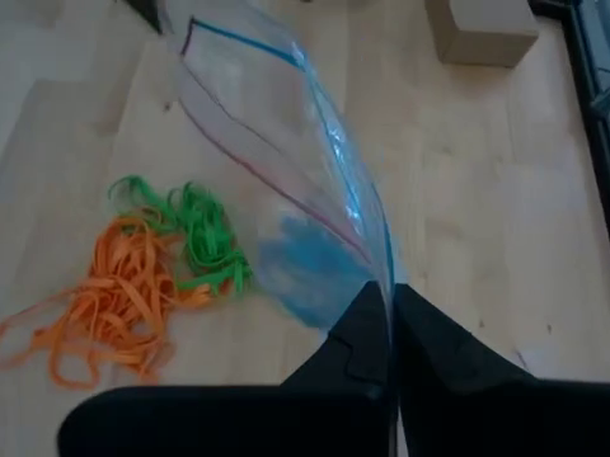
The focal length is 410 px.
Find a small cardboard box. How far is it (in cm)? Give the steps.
Pixel: (483, 29)
Edge pixels: (433, 33), (536, 33)
Span in pixels = 536 - 433 = 103 px
Actual span: about 11.9 cm
Distance from the camera = focal length * actual span / span in pixels = 410 * 11.9 / 103 = 47.4 cm
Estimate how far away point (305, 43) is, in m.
0.473
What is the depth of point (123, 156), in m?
0.377
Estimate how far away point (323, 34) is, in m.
0.484
